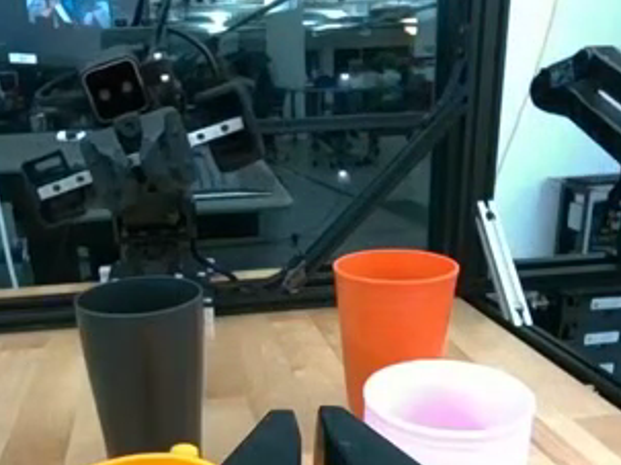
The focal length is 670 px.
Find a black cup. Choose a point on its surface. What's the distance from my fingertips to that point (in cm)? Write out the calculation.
Where the fingertips would meet: at (307, 439), depth ~ 11.0 cm
Black cup: at (160, 328), depth ~ 37.5 cm
Forward = object depth - fingertip depth = 37.5 - 11.0 = 26.5 cm
Right of the fingertips ~ -5.8 cm
Down from the fingertips ~ -1.6 cm
Total distance = sqrt(forward**2 + right**2 + down**2) = sqrt(26.5**2 + (-5.8)**2 + (-1.6)**2) = 27.2 cm
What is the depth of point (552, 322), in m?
0.826
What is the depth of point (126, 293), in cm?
42.5
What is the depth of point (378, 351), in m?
0.455
